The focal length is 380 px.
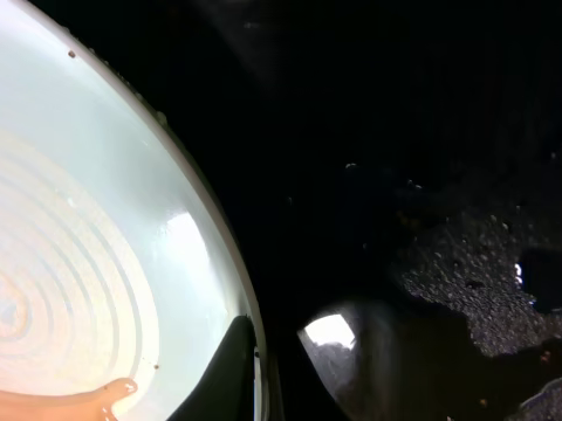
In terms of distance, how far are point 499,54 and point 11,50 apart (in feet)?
0.326

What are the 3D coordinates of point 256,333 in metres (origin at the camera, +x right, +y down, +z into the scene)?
(-0.006, 0.031, 0.097)

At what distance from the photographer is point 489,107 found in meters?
0.072

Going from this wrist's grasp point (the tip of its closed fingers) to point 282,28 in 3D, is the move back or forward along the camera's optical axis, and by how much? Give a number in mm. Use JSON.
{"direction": "back", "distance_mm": 22}

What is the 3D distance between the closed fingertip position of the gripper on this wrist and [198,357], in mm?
23

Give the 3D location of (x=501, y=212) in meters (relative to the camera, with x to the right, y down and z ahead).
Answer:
(0.045, 0.000, 0.080)

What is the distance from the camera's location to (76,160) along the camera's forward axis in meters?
0.089

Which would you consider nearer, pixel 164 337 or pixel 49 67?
pixel 49 67

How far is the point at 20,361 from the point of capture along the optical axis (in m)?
0.121

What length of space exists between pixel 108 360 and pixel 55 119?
0.242 ft

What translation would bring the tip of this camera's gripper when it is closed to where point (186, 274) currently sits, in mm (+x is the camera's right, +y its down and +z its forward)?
(-18, -18, 3)

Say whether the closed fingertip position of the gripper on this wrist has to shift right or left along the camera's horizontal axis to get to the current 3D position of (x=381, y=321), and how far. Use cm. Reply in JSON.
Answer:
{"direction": "right", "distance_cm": 3.1}

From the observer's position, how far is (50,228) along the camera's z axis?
9.9 cm

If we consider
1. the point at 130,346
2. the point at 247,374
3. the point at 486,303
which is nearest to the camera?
the point at 247,374

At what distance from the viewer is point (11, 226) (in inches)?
3.93

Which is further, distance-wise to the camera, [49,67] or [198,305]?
[198,305]

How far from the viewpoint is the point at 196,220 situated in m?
0.091

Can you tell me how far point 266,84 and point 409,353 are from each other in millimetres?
74

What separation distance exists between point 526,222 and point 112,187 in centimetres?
9.2

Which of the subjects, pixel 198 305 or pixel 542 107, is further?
pixel 198 305

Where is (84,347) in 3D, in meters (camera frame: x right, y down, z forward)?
(-0.061, 0.043, 0.114)

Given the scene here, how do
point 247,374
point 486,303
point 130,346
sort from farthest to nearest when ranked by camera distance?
point 130,346 > point 486,303 > point 247,374

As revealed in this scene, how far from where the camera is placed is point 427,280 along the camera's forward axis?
89mm

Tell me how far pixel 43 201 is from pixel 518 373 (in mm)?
126

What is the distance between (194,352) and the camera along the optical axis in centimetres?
10.7

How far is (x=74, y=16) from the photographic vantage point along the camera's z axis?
3.05 inches
